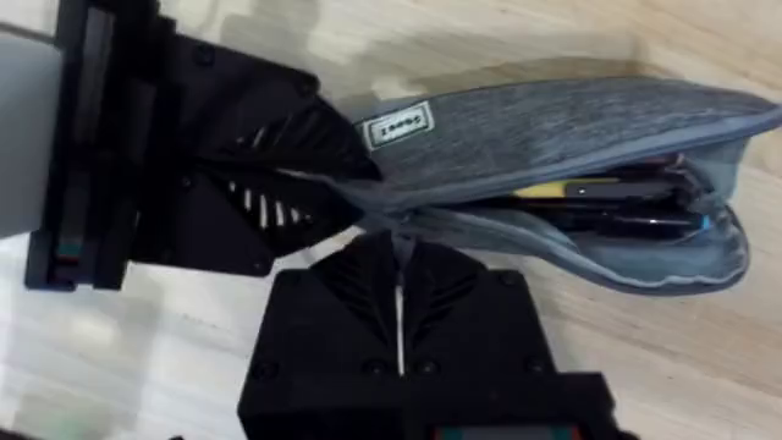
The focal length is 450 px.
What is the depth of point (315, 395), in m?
0.117
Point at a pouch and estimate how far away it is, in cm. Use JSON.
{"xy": [466, 146], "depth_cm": 21.2}
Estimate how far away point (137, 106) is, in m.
0.135
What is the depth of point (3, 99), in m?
0.104
